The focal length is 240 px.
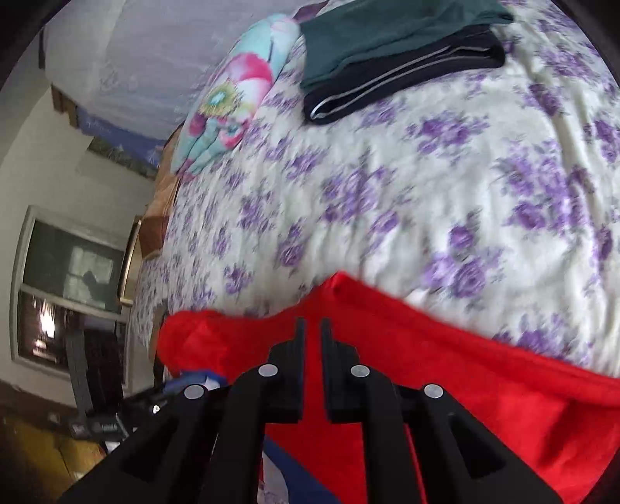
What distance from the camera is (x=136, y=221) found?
135.3cm

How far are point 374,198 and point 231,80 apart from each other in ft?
1.314

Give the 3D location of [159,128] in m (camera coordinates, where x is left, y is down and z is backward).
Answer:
(0.724, -0.648, -0.828)

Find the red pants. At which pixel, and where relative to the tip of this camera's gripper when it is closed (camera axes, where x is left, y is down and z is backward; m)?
[484, 388], offset (-0.078, 0.021, 0.052)

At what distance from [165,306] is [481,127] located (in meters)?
0.638

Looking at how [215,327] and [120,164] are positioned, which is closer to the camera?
[215,327]

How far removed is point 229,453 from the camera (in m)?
0.042

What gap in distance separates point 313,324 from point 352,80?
23.2 cm

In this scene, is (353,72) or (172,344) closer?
(353,72)

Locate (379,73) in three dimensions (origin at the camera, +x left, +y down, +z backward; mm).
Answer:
(-66, -184, -169)

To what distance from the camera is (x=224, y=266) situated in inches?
12.13

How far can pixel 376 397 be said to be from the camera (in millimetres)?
64

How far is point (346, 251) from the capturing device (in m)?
0.182

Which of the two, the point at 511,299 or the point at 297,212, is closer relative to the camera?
the point at 511,299

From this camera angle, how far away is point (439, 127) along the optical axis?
0.458 feet

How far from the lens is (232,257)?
30.3cm

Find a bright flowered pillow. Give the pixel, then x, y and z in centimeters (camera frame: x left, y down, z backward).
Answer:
(228, 93), at (15.2, -31.2, -33.6)

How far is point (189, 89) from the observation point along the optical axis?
655 mm

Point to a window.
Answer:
(66, 287)

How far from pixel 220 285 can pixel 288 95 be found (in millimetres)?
333
